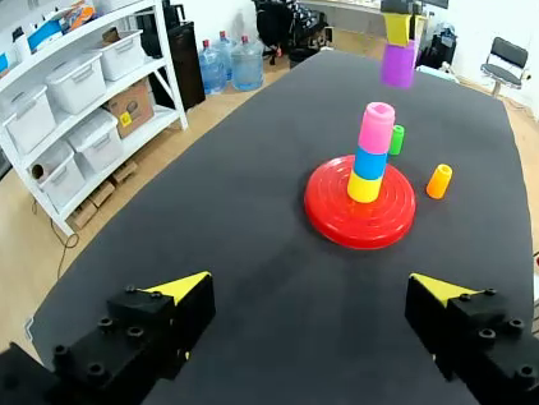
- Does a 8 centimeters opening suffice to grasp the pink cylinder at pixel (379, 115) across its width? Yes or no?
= Yes
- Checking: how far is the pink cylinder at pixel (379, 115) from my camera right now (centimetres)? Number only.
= 30
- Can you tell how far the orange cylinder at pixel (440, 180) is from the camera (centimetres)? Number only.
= 41
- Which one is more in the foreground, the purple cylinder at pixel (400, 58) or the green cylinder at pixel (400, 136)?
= purple cylinder
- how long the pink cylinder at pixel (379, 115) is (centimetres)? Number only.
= 6
